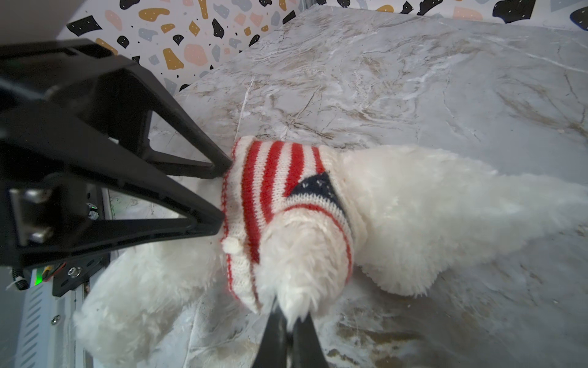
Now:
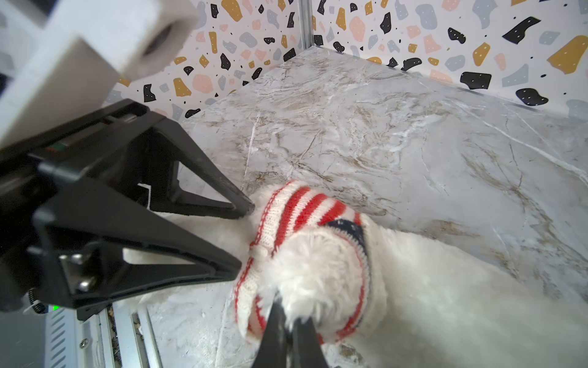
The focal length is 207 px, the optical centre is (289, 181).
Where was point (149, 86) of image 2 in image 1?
[137, 58]
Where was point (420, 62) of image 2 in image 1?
[440, 0]
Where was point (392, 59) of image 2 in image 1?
[406, 3]
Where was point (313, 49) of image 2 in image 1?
[315, 8]
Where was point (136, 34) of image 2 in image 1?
moved
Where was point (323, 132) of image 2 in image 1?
[324, 88]
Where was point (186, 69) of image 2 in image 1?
[175, 38]
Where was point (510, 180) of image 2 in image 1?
[568, 116]
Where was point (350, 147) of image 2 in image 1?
[355, 99]
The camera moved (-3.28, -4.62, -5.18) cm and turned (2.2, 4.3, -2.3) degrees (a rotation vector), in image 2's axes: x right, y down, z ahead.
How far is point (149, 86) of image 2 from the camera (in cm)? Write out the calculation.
In image 1: (137, 58)
Lens distortion: small, but non-square pixels can throw off triangulation
Depth ≈ 54.5 cm
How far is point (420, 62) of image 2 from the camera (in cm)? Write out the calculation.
In image 1: (440, 0)
Lens distortion: small, but non-square pixels can throw off triangulation
Depth ≈ 53.2 cm
